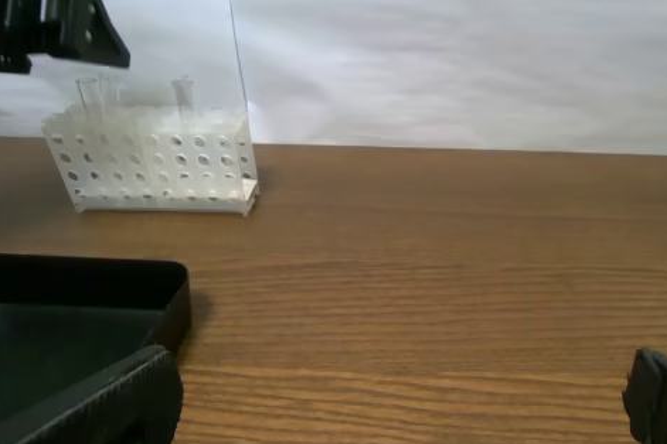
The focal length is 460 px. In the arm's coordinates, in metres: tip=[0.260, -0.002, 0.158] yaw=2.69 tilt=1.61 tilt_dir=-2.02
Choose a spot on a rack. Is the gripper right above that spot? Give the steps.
Rack: pixel (152, 160)
Spot straight below the gripper: below the image
Gap right in the image ≈ -0.260 m
Gap up in the image ≈ 0.325 m
Image right, in the arm's axes = (cos(yaw), sin(yaw)) = (cos(2.69), sin(2.69)) = (-0.900, 0.436)
Image up, in the arm's axes = (-sin(yaw), cos(yaw)) = (-0.436, -0.900)
Move = gap right × image right + gap up × image up = -0.260 × (-0.900, 0.436) + 0.325 × (-0.436, -0.900) = (0.092, -0.406) m
Target = tip + move = (0.260, -0.002) + (0.092, -0.406) = (0.352, -0.408) m
Distance to move = √(0.092² + (-0.406)²) = 0.416 m
Lined up (within 0.02 m)? 0.416 ≥ 0.02, so no
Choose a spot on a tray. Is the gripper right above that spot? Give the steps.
Tray: pixel (48, 328)
Spot straight below the gripper: below the image
Gap right in the image ≈ -0.260 m
Gap up in the image ≈ 0.156 m
Image right, in the arm's axes = (cos(yaw), sin(yaw)) = (cos(2.69), sin(2.69)) = (-0.900, 0.436)
Image up, in the arm's axes = (-sin(yaw), cos(yaw)) = (-0.436, -0.900)
Move = gap right × image right + gap up × image up = -0.260 × (-0.900, 0.436) + 0.156 × (-0.436, -0.900) = (0.166, -0.254) m
Target = tip + move = (0.260, -0.002) + (0.166, -0.254) = (0.426, -0.256) m
Distance to move = √(0.166² + (-0.254)²) = 0.303 m
Lined up (within 0.02 m)? 0.303 ≥ 0.02, so no
